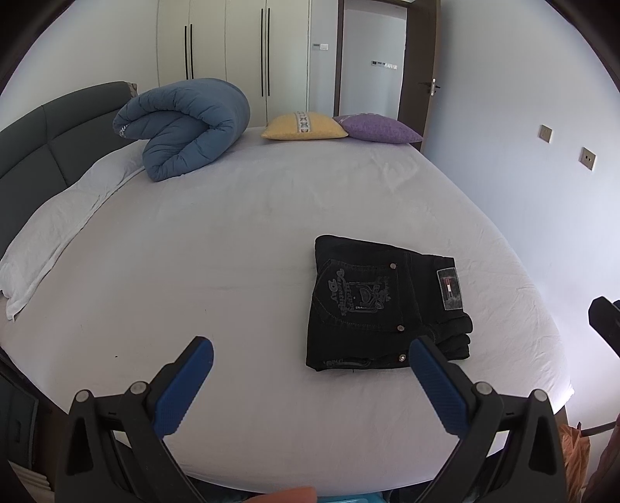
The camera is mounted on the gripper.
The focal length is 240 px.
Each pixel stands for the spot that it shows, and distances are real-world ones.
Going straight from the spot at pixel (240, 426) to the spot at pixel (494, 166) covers two hundred twenty centimetres.
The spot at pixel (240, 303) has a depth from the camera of forty-three centimetres.
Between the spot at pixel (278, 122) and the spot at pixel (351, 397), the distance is one hundred thirty centimetres.
